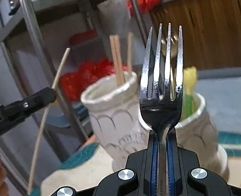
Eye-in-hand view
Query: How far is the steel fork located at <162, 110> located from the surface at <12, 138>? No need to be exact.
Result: As the crow flies, the steel fork located at <162, 110> to the surface at <12, 138> is 89 centimetres.
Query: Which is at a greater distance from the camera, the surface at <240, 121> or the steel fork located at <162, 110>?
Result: Of the surface at <240, 121> and the steel fork located at <162, 110>, the camera is farther from the surface at <240, 121>.
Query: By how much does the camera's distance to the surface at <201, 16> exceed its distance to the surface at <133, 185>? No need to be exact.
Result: Subtracting the depth of the surface at <133, 185> from that of the surface at <201, 16> gives 128 centimetres.
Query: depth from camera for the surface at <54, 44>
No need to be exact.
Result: The distance between the lens and the surface at <54, 44> is 97 centimetres.
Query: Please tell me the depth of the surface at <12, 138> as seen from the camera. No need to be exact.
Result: The distance from the camera to the surface at <12, 138> is 81 centimetres.
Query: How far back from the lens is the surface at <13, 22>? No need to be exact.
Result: The photo places the surface at <13, 22> at a depth of 58 centimetres.
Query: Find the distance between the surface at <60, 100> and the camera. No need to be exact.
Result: The range from the camera to the surface at <60, 100> is 61 centimetres.
